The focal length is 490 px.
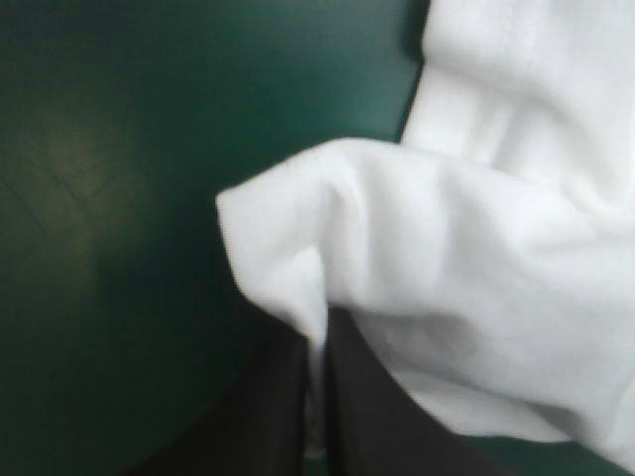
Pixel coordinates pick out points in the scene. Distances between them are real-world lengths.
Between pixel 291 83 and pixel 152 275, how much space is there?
0.179 feet

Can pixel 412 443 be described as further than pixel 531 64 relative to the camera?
No

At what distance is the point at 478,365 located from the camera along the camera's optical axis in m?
0.107

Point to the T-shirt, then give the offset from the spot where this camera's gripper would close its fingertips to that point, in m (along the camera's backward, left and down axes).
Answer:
(477, 277), offset (0.017, -0.033, -0.018)

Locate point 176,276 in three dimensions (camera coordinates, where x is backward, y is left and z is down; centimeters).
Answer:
(-11.5, 3.2, 1.5)

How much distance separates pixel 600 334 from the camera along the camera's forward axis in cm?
10.5

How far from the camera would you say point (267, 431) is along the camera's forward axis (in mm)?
68

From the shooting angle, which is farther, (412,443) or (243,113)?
(243,113)

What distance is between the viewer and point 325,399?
0.102 metres

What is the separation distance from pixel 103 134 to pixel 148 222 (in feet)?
0.070

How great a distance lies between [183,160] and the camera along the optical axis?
0.353ft

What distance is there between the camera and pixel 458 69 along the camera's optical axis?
0.100m

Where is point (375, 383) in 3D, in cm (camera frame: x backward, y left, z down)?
(-8.3, -1.0, 2.8)

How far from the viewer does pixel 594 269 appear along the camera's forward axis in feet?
0.330

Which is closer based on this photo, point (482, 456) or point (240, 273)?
point (482, 456)

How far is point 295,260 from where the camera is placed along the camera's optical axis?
10.5cm

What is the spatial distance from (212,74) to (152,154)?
0.071 feet
